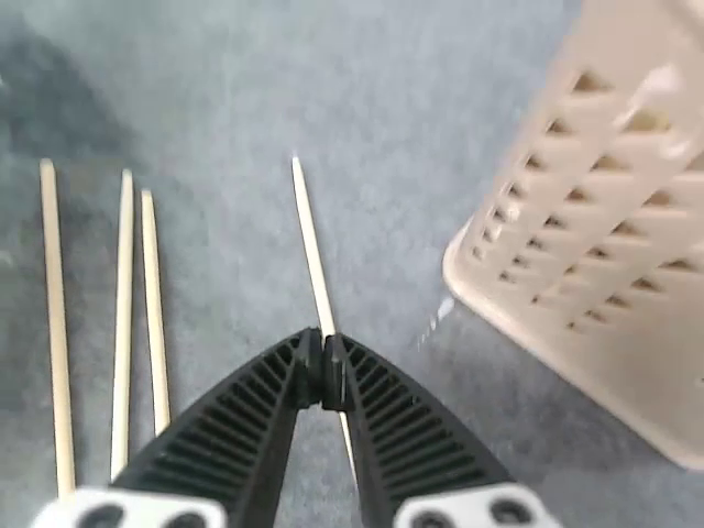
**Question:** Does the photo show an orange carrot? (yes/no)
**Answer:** no

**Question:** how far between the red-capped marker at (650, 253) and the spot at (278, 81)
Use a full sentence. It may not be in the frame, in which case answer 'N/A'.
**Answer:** N/A

